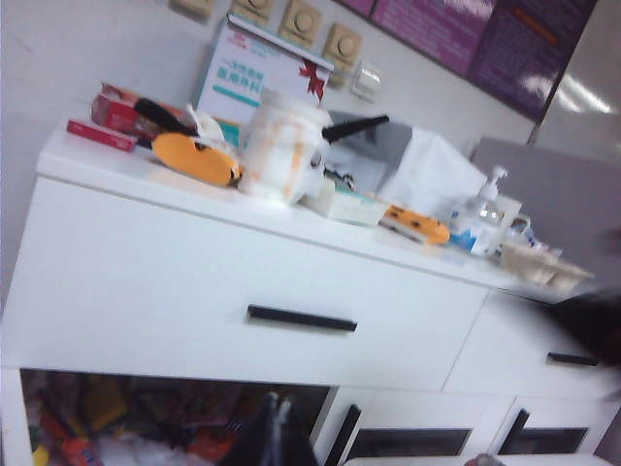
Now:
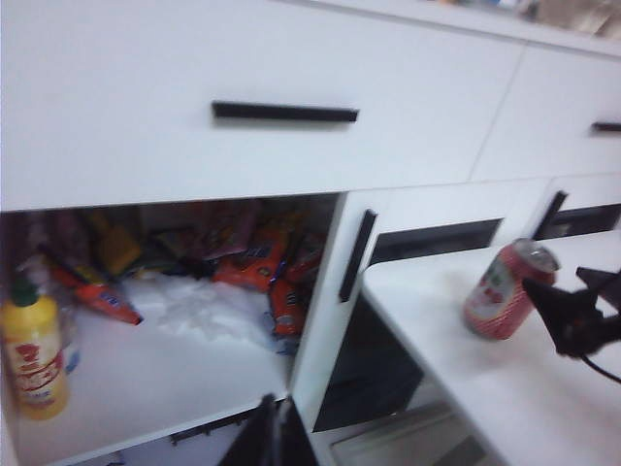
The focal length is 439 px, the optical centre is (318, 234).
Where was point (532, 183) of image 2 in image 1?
[497, 399]
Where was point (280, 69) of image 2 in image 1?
[304, 287]
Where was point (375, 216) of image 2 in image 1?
[359, 411]
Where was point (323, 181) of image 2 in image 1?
[320, 375]
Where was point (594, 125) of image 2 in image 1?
[549, 355]
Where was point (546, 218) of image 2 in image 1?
[511, 434]
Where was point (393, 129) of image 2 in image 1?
[382, 340]
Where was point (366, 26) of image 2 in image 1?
[370, 266]
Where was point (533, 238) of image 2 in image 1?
[499, 451]
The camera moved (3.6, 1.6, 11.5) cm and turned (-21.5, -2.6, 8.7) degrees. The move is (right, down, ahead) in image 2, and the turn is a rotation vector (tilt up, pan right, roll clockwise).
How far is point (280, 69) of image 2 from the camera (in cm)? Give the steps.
In image 1: (304, 287)
Lens distortion: small
Without the rotation = (304, 287) rotated by (21.5, 2.6, -8.7) degrees = (320, 120)
Parallax in y = 120 − 69 = 51 px
Pixels from centre = 120 − 234 = -114 px
Depth = (focal length × move down − pixels from centre × move ahead) ÷ parallax = (439 × 1.6 − (-114) × 11.5) ÷ 51 = (702.4 − (-1311)) ÷ 51 = 2013.4 ÷ 51 = 39.5 cm
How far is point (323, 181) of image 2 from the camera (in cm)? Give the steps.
In image 1: (320, 375)
Lens distortion: small
Without the rotation = (320, 375) rotated by (21.5, 2.6, -8.7) degrees = (348, 203)
Parallax in x = 348 − 323 = 25 px
Pixels from centre = 348 − 318 = 30 px
Depth = (focal length × move right − pixels from centre × move ahead) ÷ parallax = (439 × 3.6 − 30 × 11.5) ÷ 25 = (1580.4 − 345) ÷ 25 = 1235.4 ÷ 25 = 49.4 cm
